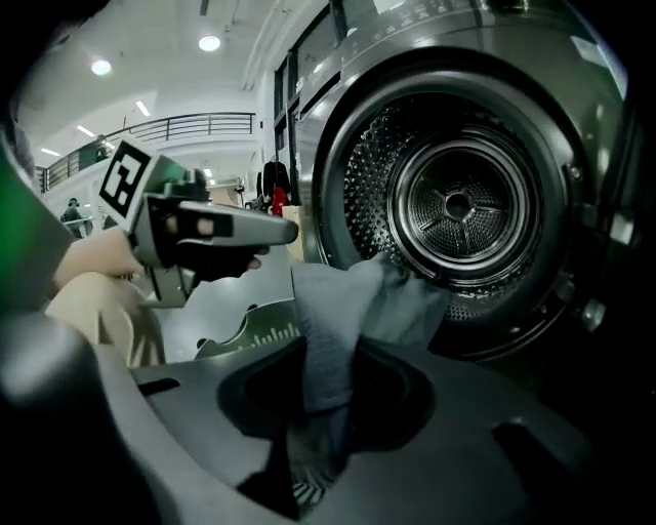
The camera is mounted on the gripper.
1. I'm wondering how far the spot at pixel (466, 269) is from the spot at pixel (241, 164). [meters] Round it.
5.83
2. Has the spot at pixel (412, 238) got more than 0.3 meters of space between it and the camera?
yes
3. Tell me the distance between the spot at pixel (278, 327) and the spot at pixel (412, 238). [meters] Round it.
0.63
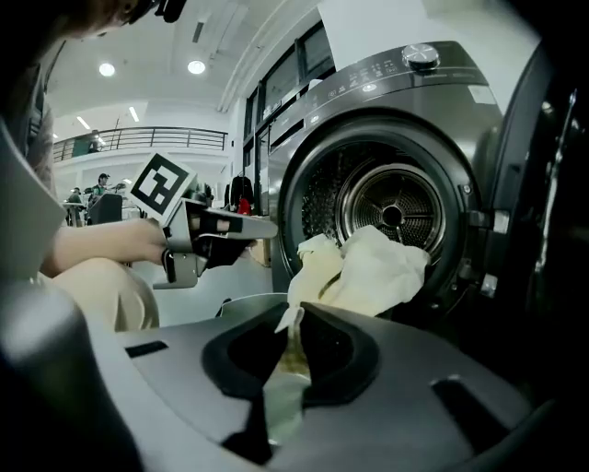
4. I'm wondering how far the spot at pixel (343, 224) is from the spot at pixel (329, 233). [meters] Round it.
0.10
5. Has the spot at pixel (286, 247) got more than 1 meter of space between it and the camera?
no
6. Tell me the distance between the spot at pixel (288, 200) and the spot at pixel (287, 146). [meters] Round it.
0.16
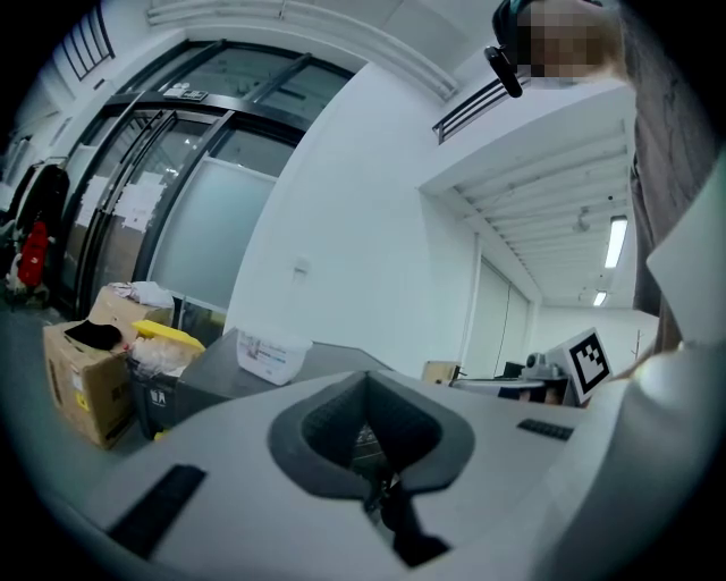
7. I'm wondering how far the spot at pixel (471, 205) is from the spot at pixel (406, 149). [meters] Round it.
1.08
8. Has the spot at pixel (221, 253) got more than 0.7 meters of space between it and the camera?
yes
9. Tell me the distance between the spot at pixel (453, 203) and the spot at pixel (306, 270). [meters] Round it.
1.79
